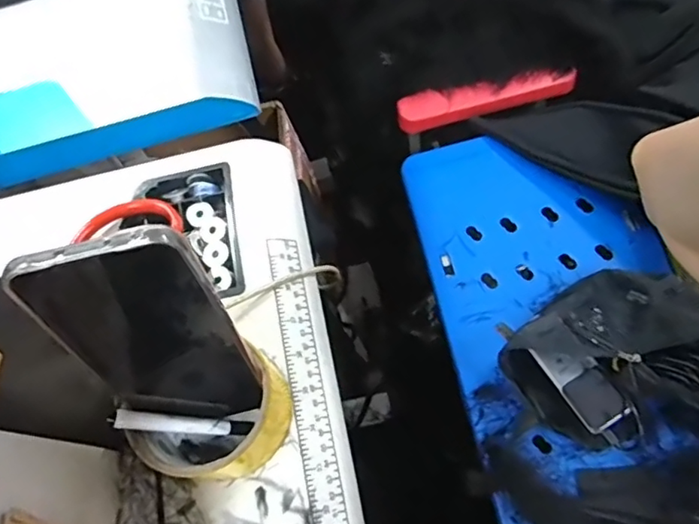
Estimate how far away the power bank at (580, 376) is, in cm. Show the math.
Endpoints: (544, 335), (614, 424)
True size ≈ 11.9 cm
Size in the image = √((614 - 544)² + (424 - 335)²) = 113 px
Focal length ≈ 570 px
Distance = focal length · true size / size in the image = 570 · 11.9 / 113 = 60.0 cm
